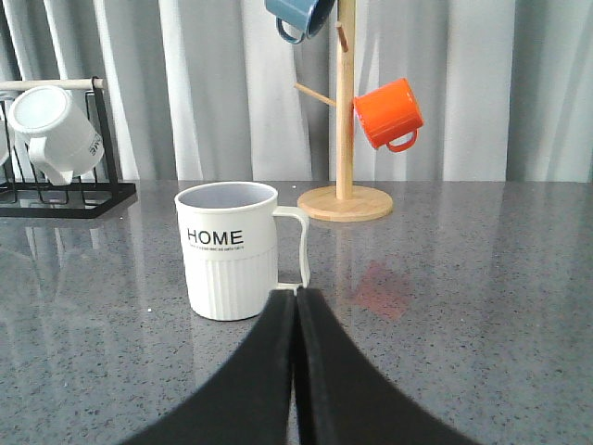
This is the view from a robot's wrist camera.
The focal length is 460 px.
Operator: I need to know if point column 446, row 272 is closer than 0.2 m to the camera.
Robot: no
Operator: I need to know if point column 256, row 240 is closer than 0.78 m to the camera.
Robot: yes
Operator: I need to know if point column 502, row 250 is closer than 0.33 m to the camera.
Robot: no
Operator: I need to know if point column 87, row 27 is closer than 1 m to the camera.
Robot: yes
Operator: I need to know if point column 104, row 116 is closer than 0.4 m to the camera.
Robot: no
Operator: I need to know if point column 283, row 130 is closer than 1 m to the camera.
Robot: yes
